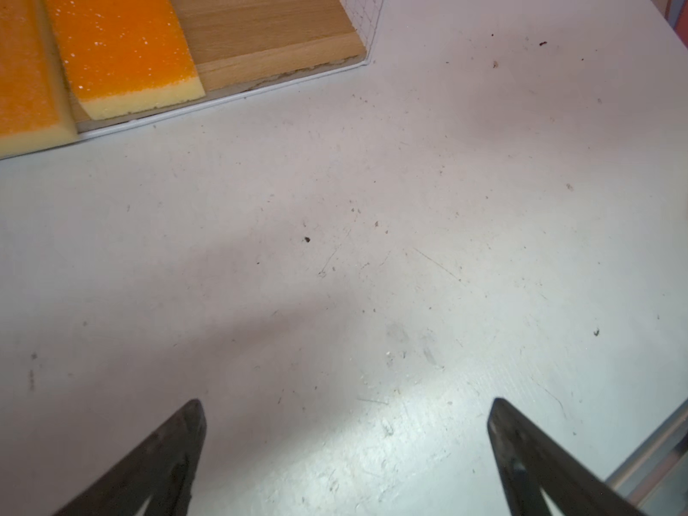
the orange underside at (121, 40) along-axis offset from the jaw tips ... 16 cm
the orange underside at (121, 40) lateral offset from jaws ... Left: 14 cm
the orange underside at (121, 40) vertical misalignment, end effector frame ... Up: 12 cm
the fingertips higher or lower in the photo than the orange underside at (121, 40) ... Lower
